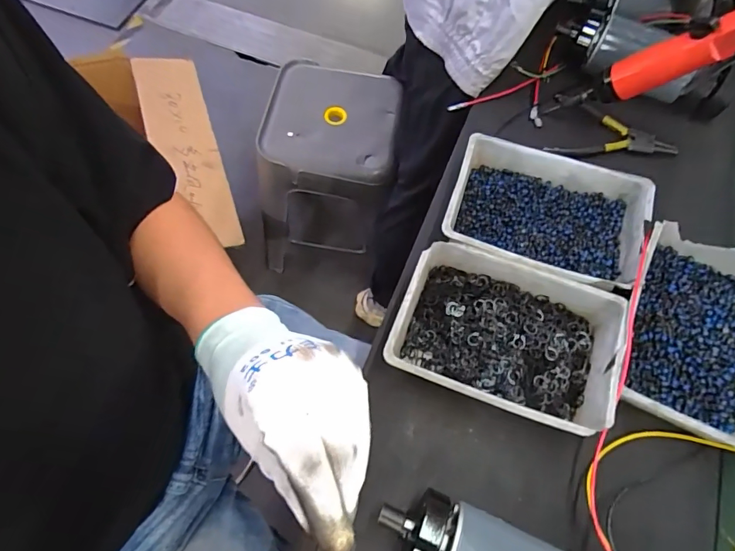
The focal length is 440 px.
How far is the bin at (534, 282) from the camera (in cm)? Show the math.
Endpoints: (402, 300), (619, 373)
True size ≈ 22.3 cm
Size in the image = √((619 − 402)² + (373 − 300)²) = 229 px
Distance from the camera = focal length × true size ÷ size in the image = 440 × 22.3 ÷ 229 = 42.8 cm
